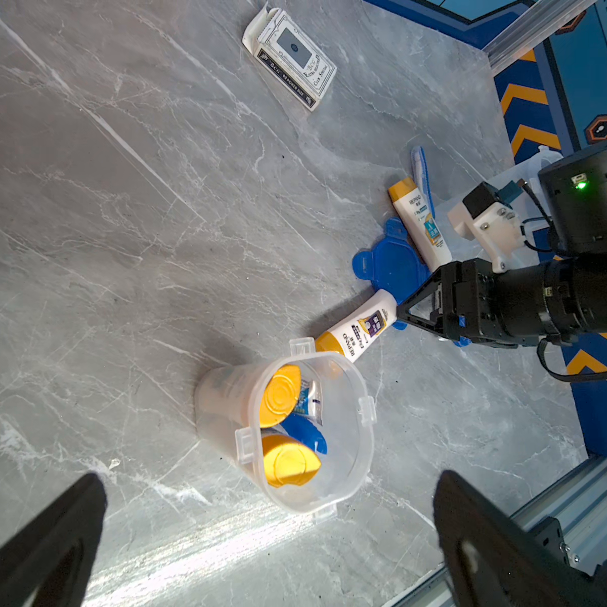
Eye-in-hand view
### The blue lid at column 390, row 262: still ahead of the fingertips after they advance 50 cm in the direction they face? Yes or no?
no

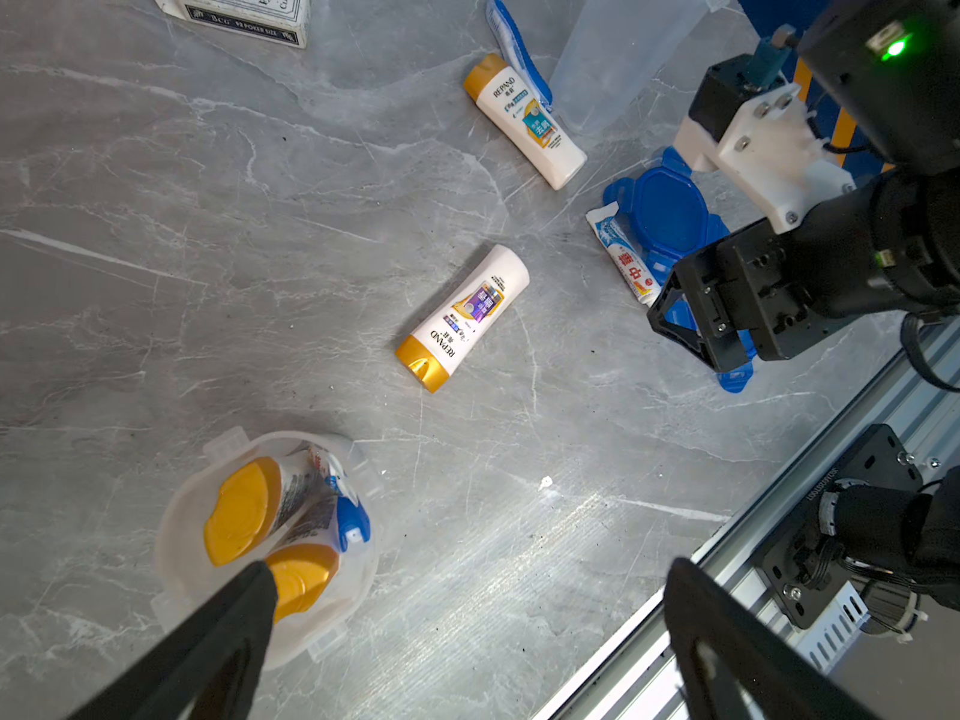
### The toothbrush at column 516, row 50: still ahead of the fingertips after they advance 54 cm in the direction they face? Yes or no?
no

